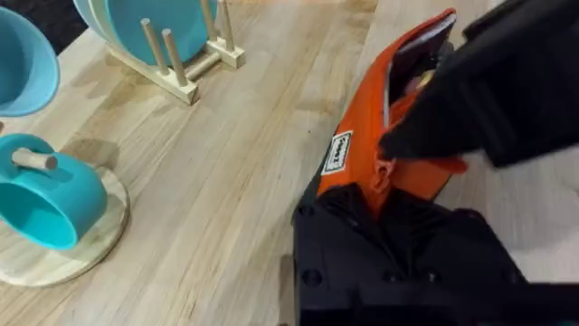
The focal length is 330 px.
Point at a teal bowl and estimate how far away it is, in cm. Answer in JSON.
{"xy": [18, 62], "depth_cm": 19.5}
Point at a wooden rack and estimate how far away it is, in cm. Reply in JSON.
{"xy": [175, 56], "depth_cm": 28.9}
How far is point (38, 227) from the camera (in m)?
0.210
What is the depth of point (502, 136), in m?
0.095
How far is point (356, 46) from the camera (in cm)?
37.8
